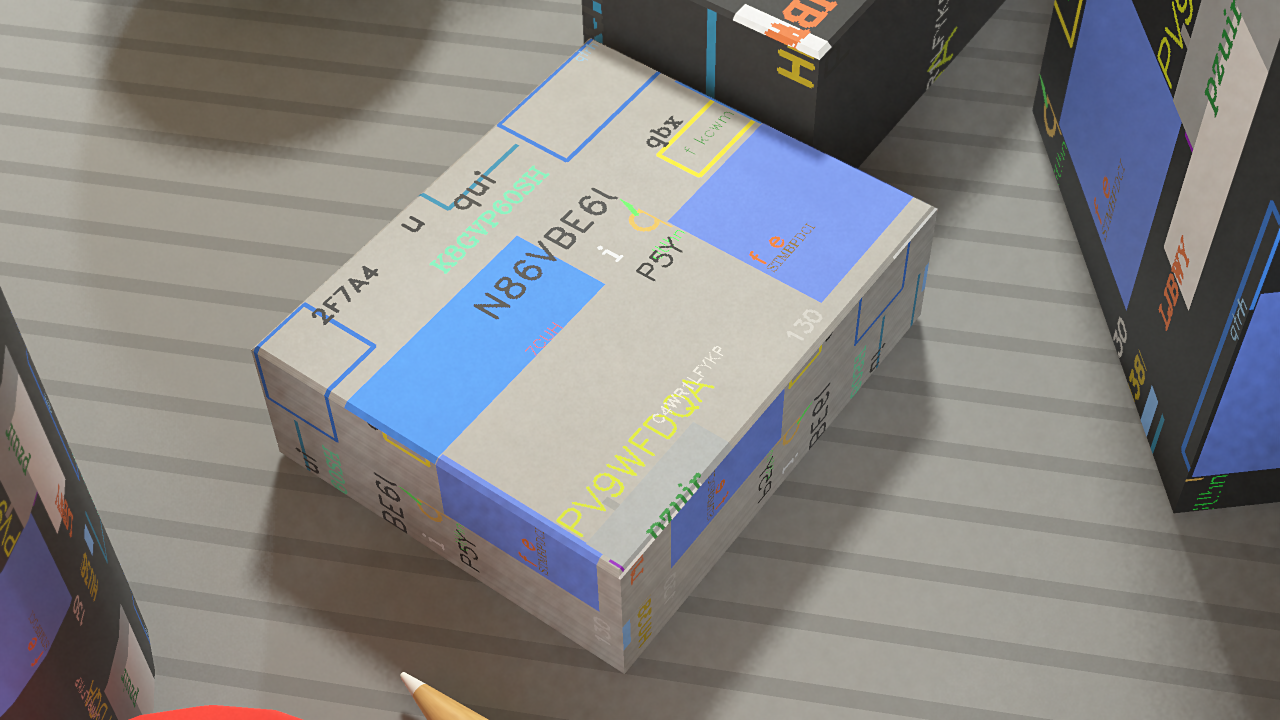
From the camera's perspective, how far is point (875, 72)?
12.79 inches

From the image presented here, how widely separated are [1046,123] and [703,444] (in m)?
0.110

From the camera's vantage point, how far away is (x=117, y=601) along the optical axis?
254mm

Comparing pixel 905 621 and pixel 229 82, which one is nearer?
pixel 905 621

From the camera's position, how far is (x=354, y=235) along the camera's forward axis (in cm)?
33.3

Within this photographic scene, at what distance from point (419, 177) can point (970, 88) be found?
10.4 centimetres

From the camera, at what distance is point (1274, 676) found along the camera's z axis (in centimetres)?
27.7

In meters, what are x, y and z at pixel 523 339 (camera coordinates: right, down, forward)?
(-0.017, -0.003, 0.282)

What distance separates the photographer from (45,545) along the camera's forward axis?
223 millimetres

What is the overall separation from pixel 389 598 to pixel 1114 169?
134mm

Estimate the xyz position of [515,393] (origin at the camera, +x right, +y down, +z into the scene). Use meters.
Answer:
(-0.018, 0.005, 0.276)

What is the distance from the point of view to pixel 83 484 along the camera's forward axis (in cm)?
24.6

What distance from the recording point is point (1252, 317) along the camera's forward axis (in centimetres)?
25.6

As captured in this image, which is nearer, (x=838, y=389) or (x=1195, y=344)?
(x=1195, y=344)

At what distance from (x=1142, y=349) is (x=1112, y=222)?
0.023m

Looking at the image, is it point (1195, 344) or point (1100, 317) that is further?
point (1100, 317)

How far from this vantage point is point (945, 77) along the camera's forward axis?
0.356 metres
